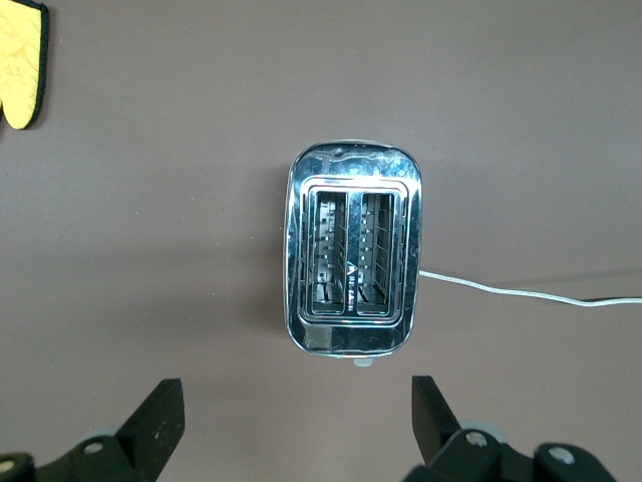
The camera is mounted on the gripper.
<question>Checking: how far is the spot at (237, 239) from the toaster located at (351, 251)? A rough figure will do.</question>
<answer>approx. 241 mm</answer>
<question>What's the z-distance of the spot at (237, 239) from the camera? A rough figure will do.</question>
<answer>approx. 616 mm</answer>
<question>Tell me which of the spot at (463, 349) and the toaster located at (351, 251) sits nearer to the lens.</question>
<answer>the toaster located at (351, 251)</answer>
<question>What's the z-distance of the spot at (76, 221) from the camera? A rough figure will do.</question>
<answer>approx. 604 mm</answer>
